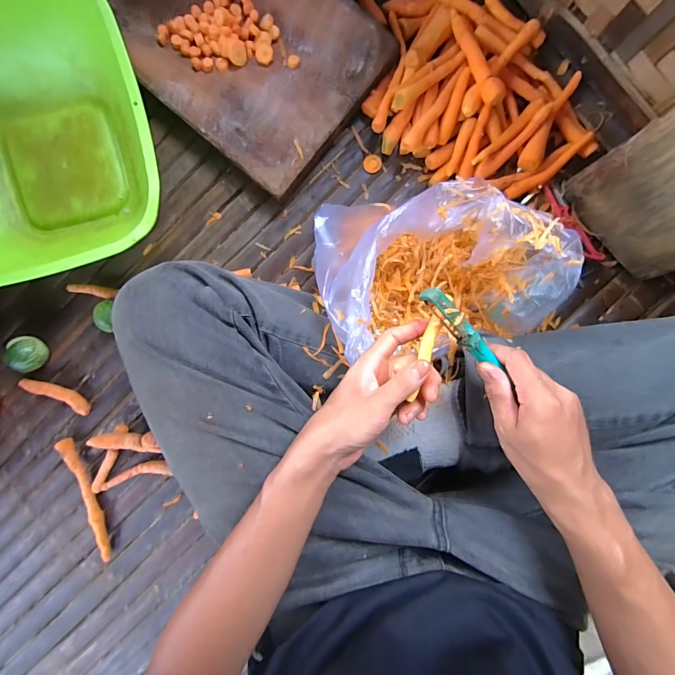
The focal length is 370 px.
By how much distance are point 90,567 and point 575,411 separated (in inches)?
25.07

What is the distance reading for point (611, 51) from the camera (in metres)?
0.392

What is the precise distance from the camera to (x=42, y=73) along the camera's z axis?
1.430 ft

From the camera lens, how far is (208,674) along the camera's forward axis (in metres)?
0.293

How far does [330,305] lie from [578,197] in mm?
338

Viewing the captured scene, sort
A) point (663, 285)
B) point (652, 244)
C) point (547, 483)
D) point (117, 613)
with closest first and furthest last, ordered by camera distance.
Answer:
point (547, 483)
point (652, 244)
point (663, 285)
point (117, 613)

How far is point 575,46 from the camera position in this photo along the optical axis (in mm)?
413

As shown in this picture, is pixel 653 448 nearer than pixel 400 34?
Yes

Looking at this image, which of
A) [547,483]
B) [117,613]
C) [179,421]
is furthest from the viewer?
[117,613]

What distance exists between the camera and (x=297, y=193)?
18.36 inches

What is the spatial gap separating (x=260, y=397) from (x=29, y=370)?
336 millimetres

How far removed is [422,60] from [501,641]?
573 millimetres

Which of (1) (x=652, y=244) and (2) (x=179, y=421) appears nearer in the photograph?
(2) (x=179, y=421)

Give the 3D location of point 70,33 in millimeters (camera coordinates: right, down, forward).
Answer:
(-300, -341, 410)

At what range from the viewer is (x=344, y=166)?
1.523 feet

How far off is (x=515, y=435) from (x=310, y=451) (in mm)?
169

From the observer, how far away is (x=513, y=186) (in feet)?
1.470

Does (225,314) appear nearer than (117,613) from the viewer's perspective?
Yes

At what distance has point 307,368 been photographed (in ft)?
1.218

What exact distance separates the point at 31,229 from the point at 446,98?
0.533m

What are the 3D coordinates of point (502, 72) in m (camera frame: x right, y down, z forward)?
(0.193, -0.310, 0.426)

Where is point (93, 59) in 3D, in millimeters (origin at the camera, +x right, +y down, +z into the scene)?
(-283, -322, 423)

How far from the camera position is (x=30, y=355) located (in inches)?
17.68
